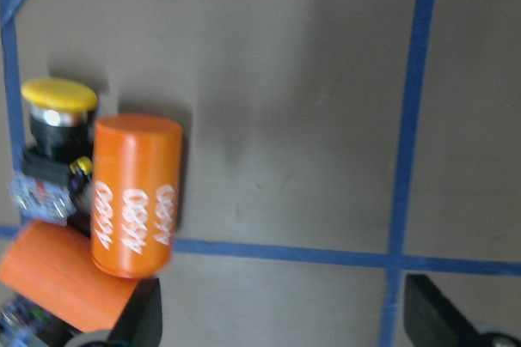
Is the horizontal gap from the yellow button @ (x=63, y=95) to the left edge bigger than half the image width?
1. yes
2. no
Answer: 2. no
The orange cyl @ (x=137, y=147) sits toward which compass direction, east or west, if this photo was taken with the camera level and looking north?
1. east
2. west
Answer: 2. west
